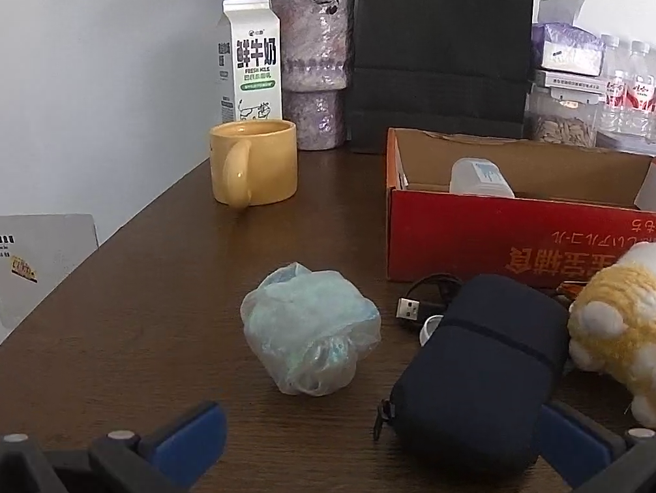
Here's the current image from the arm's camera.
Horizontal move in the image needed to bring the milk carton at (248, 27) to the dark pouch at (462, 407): right.
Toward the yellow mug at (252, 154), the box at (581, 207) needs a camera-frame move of 26.9 cm to the left, 7.6 cm up and 14.2 cm forward.
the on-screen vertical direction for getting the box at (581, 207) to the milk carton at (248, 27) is up
